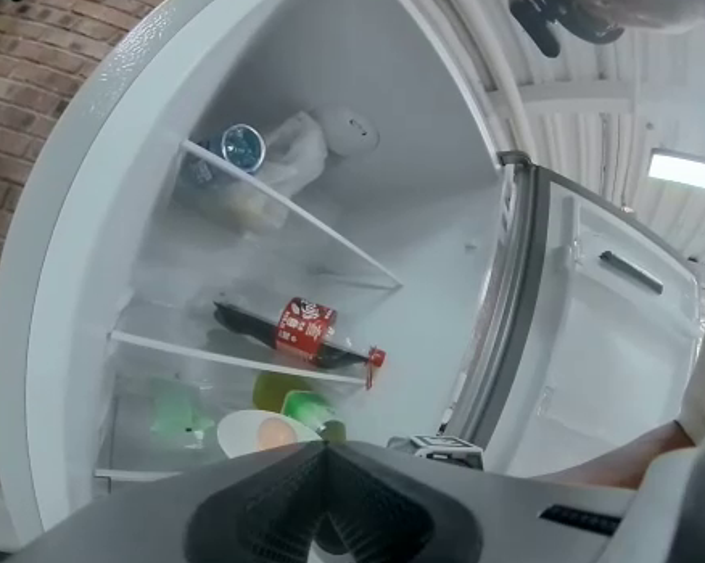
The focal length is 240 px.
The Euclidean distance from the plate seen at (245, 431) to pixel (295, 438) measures 64 millimeters.
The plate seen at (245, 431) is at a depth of 244 millimeters.
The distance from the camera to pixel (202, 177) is 290 millimeters.
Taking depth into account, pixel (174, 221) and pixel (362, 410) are 520 millimeters apart.
